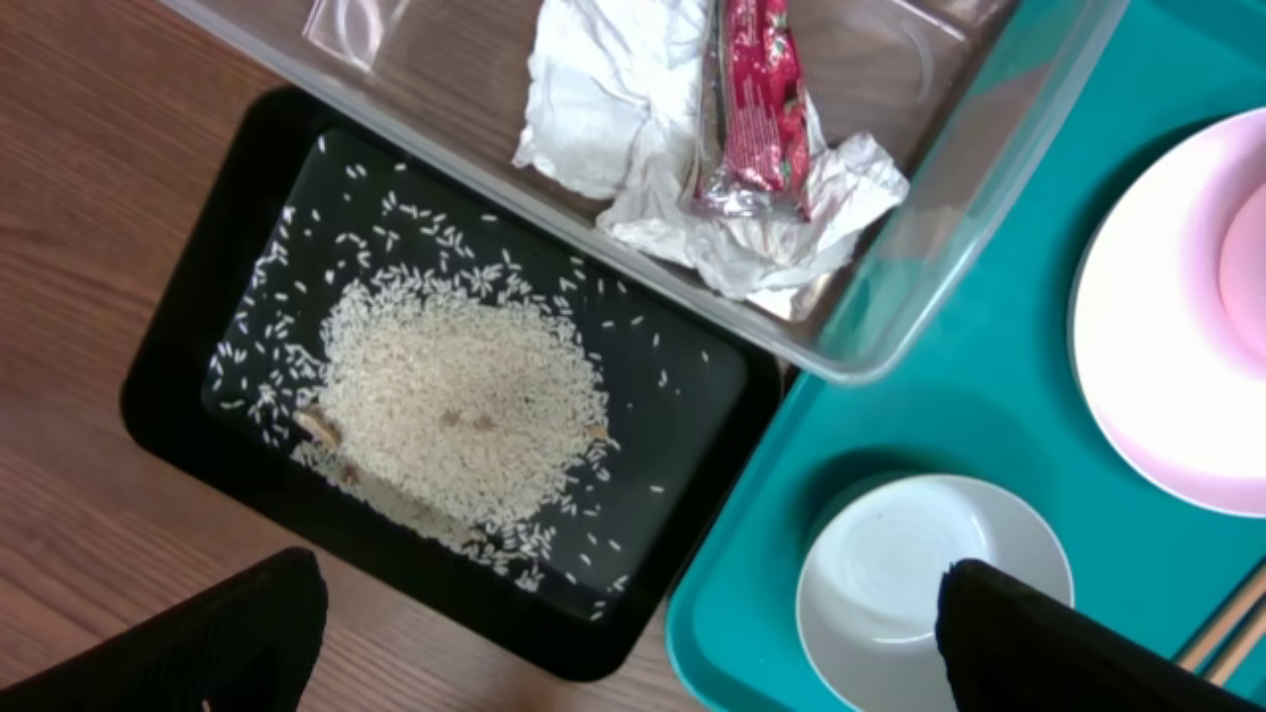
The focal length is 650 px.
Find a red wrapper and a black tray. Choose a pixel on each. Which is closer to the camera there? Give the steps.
Red wrapper: at (754, 119), depth ≈ 26.2 cm
Black tray: at (578, 645), depth ≈ 32.8 cm
Compare the depths: 26.2 < 32.8
Closer to the camera: red wrapper
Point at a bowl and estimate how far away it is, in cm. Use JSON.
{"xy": [934, 521], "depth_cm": 32.2}
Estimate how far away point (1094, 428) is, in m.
0.32
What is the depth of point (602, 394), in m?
0.33
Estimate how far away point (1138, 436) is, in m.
0.31
